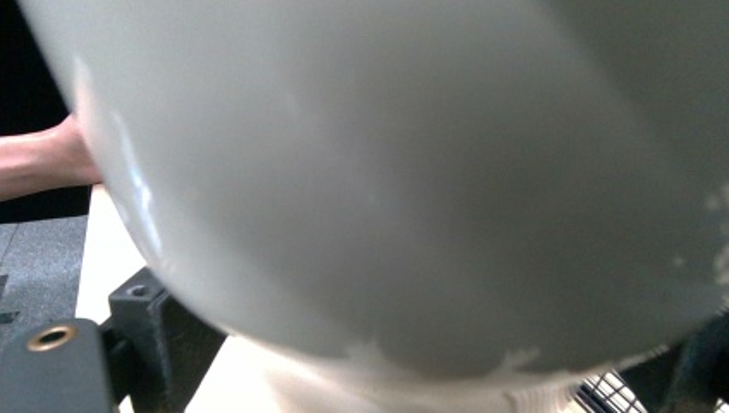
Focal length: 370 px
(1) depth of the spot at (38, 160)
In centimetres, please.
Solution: 31.1 cm
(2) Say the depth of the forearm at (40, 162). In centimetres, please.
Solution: 31.2 cm
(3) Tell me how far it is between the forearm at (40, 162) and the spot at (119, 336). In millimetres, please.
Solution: 343 mm
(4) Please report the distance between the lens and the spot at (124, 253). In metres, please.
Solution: 0.266 m
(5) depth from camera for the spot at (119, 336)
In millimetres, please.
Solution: 65 mm
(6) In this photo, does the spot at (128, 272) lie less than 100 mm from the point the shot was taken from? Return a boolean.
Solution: false
